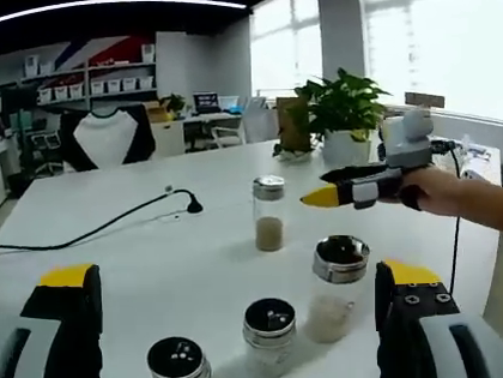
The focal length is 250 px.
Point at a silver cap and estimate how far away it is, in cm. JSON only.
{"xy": [268, 189], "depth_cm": 39.2}
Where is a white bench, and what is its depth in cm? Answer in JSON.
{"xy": [208, 267], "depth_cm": 37.6}
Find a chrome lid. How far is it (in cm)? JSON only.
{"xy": [340, 256], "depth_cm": 20.4}
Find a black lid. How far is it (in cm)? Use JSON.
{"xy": [270, 333], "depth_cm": 16.2}
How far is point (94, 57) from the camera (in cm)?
416.6
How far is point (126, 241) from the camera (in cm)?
44.1
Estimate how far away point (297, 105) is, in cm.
107.3
